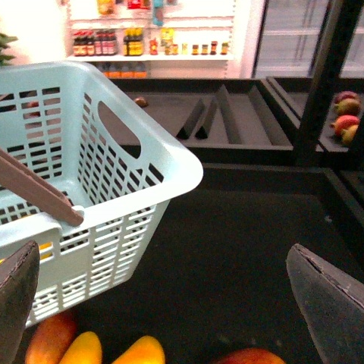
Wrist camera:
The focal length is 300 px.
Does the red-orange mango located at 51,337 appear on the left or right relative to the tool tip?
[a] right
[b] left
[b] left

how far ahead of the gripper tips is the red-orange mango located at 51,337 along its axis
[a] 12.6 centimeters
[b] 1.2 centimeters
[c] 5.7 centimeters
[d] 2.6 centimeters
[a] 12.6 centimeters

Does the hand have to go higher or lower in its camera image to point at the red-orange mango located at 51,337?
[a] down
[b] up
[a] down

